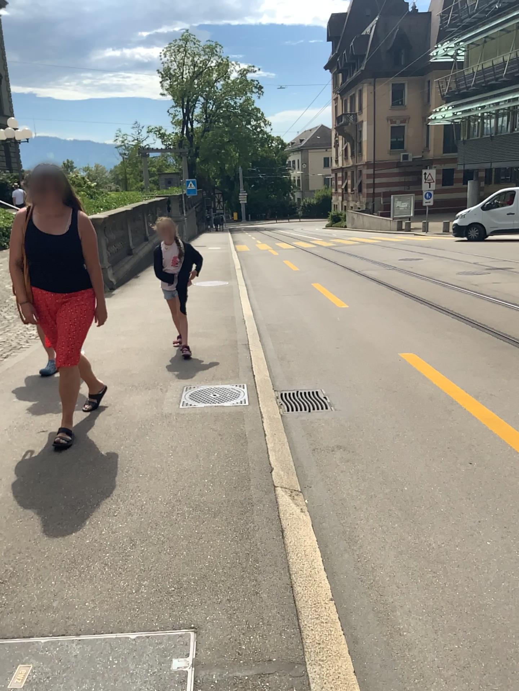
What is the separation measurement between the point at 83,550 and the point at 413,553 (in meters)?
1.42

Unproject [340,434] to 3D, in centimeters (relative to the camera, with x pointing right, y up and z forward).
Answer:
(54, -64, 383)

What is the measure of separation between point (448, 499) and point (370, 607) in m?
0.95

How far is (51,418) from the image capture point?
160 inches

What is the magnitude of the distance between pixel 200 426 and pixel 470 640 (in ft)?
7.14

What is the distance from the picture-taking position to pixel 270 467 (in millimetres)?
3164

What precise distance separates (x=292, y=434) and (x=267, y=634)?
202cm

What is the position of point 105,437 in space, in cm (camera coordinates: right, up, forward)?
(-97, -63, 368)

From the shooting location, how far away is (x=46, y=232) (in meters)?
3.51

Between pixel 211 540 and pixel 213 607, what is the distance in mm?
442

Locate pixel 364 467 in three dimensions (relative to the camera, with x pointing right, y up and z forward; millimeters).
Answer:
(615, -746, 3350)

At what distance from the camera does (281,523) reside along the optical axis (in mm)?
2633

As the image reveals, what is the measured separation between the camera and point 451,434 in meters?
3.72

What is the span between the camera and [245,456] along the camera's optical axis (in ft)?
11.0

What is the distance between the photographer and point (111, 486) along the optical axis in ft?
9.92

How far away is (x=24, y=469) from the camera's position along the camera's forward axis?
322 cm

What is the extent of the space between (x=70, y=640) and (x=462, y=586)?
4.85 ft

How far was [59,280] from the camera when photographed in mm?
3604

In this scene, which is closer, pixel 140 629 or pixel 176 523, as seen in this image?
pixel 140 629
